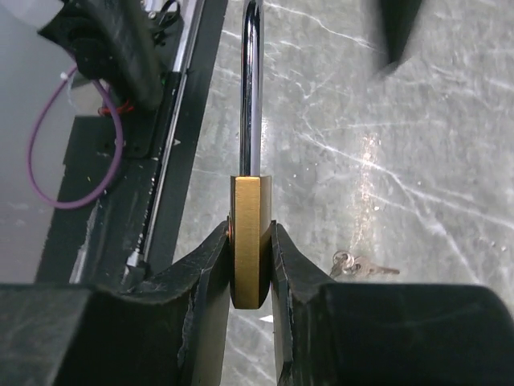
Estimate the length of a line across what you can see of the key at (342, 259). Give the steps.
Physical size ~ 2.3 cm
Opposite edges: (340, 274), (344, 251)
Size in the image = sqrt((344 - 340)**2 + (274 - 251)**2) = 23 px
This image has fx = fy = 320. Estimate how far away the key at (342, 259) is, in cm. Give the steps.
Depth = focal length * physical size / size in the image = 320 * 2.3 / 23 = 32.0 cm
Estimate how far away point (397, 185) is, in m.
0.321
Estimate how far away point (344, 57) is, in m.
0.363
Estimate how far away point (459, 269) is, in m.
0.293
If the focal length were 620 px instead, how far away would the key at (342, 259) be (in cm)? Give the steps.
Depth = focal length * physical size / size in the image = 620 * 2.3 / 23 = 62.0 cm
